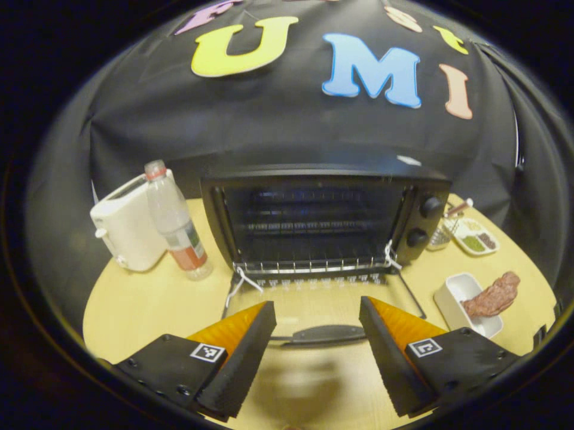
<question>The point at (x=369, y=263) vs the door handle @ (x=327, y=334): how much deeper into the scene is the first? Tell me briefly.</question>
<answer>8.2 centimetres.</answer>
<question>Which is closest to the camera between the point at (x=207, y=113) and the point at (x=190, y=283)? Answer in a sentence.</question>
<answer>The point at (x=190, y=283) sits closer.</answer>
<question>Give the depth of the point at (x=253, y=188) relative to the camera. Tell me briefly.</question>
<answer>Looks like 23.8 centimetres.</answer>
<question>Calculate the distance from the point at (x=369, y=263) to the door handle @ (x=327, y=334). Tell me briefly.</question>
<answer>Roughly 14.6 centimetres.</answer>
<question>Which of the point at (x=424, y=140) or the point at (x=300, y=174) is the shorter distance from the camera? Tell me briefly.</question>
<answer>Going with the point at (x=300, y=174).</answer>
<question>What is the true 3D distance from the point at (x=253, y=188) to the point at (x=424, y=140)? Tell me briefly.</question>
<answer>Estimated: 62.8 centimetres.</answer>
